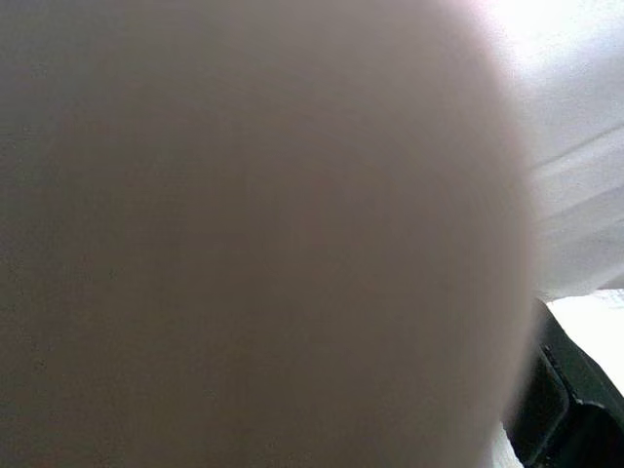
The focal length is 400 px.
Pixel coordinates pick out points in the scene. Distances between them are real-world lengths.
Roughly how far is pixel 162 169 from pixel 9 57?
0.121 feet

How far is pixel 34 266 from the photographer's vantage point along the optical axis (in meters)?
0.060

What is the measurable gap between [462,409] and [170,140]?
7.8 cm

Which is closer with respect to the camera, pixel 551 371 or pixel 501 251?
pixel 551 371

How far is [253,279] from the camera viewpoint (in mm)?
65

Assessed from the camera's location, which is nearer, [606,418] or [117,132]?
[606,418]

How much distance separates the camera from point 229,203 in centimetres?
6.6

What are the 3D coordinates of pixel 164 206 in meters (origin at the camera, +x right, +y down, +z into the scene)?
(-0.030, -0.005, 0.079)

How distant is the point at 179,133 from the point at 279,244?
3.9 cm

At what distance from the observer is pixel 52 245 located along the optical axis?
68 mm

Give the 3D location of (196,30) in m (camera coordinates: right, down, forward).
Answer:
(-0.020, -0.035, 0.068)

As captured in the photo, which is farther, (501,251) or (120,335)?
(501,251)

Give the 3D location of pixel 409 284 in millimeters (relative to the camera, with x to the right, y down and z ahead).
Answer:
(17, 9, 69)

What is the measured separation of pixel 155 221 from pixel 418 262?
0.046 meters

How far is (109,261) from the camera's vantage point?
0.062 meters

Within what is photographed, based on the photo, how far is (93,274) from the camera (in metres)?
0.061

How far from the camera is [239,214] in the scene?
0.066m

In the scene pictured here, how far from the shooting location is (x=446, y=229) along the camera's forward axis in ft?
0.240

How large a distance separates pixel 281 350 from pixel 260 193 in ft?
0.086

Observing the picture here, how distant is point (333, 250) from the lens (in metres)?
0.067
